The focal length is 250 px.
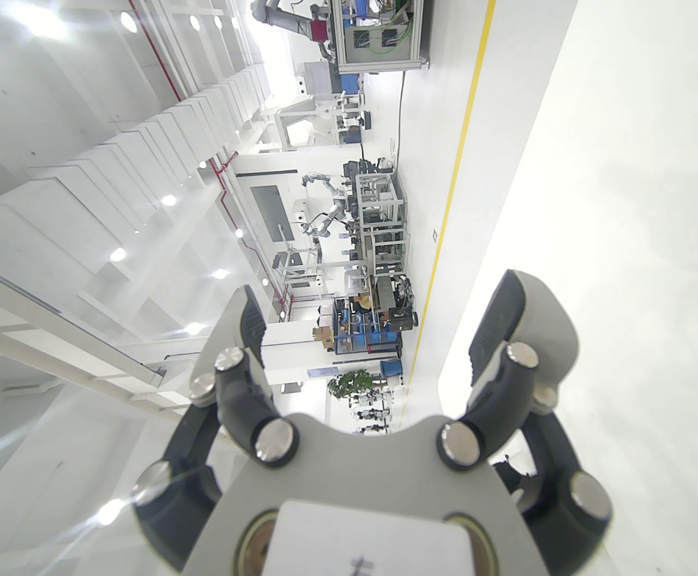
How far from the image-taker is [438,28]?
2133mm

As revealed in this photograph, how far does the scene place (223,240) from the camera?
5.97 metres

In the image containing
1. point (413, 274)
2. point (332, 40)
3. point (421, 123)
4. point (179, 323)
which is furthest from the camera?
point (179, 323)

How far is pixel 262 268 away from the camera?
23.323 ft

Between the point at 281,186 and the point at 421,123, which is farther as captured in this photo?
the point at 281,186

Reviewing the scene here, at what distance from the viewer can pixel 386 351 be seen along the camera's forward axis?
5592mm

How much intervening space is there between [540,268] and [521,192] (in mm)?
107

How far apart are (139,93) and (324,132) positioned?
11.623 feet

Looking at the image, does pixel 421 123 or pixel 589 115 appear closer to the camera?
pixel 589 115

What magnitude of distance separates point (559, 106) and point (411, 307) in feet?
13.45

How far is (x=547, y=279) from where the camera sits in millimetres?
297

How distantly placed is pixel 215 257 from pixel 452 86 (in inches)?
228.39

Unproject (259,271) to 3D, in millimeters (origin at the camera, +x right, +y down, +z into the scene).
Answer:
(-3199, 63, 7051)

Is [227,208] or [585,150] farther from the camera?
[227,208]

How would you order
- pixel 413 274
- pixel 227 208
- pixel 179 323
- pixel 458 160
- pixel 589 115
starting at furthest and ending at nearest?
pixel 227 208, pixel 179 323, pixel 413 274, pixel 458 160, pixel 589 115

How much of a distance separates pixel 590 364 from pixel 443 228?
2376 mm

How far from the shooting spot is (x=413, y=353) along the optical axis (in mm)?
4452

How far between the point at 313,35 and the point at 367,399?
23.539 feet

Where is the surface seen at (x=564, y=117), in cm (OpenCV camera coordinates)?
(20.5, -15.9, 25.5)

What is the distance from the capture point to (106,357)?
3.72 metres

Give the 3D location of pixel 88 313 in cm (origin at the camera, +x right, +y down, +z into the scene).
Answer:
(-433.4, 68.1, 374.5)

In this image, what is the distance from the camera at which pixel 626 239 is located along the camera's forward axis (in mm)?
207

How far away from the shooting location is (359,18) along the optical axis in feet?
7.61
